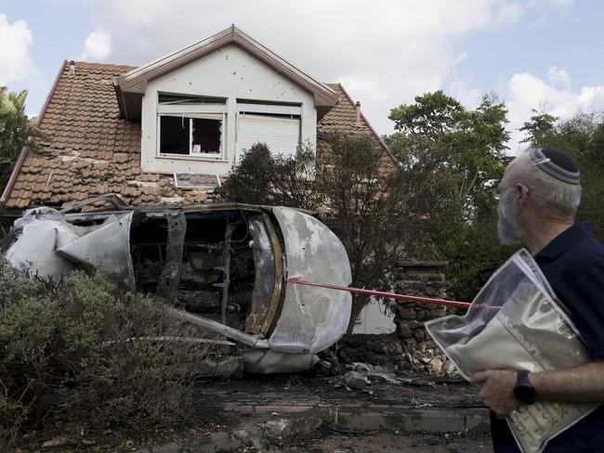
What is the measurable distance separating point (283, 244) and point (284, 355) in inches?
54.0

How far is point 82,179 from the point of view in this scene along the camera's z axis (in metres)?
12.8

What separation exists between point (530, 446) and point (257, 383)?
18.3 ft

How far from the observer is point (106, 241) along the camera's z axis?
257 inches

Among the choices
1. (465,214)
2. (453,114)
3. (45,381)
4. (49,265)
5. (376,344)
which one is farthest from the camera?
(453,114)

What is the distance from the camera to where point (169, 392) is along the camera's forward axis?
487cm

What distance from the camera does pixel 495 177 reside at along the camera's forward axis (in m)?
26.5

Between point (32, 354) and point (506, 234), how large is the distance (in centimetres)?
331

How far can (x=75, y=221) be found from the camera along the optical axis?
7.31 m

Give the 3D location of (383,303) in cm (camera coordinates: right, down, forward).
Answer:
(139, 131, 1065)

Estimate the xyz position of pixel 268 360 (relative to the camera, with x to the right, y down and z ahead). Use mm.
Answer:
(-389, 1538, 7121)

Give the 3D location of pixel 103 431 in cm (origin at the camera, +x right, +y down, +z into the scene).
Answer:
(-145, 150, 456)

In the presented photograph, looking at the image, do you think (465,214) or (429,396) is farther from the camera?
(465,214)

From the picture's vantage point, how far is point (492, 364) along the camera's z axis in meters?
2.09

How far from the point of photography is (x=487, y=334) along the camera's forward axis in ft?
6.91

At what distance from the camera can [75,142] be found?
14.0 m

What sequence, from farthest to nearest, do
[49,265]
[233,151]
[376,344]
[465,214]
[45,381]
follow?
[233,151]
[465,214]
[376,344]
[49,265]
[45,381]

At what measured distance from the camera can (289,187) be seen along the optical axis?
10047 mm

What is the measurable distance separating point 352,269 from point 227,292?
2344 mm

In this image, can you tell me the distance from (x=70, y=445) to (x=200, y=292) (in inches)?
151

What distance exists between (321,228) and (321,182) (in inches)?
77.1

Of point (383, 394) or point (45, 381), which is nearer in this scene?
point (45, 381)
